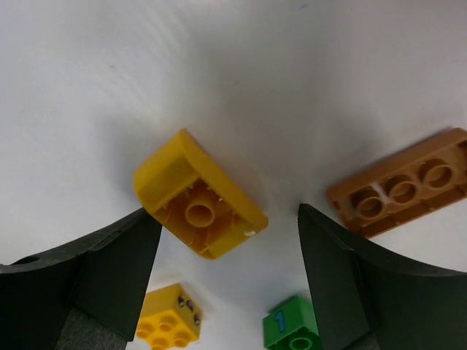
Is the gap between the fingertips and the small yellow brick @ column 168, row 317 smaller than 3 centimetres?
No
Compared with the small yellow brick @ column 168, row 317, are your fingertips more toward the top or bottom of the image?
Top
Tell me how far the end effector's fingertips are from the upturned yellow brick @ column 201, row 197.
About 3.0 centimetres
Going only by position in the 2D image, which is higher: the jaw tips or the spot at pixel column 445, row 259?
The jaw tips
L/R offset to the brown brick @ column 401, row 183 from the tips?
Right by 7.8 centimetres
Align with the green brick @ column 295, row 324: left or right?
Right
